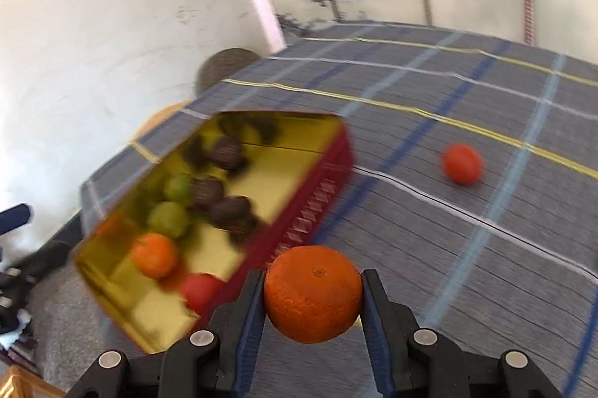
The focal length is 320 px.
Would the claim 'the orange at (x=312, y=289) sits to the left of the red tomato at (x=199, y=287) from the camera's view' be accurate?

no

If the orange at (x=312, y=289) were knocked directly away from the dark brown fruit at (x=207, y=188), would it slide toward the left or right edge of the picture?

right

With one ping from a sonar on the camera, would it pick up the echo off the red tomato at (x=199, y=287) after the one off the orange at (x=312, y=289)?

yes

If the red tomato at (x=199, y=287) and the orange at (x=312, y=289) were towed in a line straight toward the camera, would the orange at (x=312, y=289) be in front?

yes

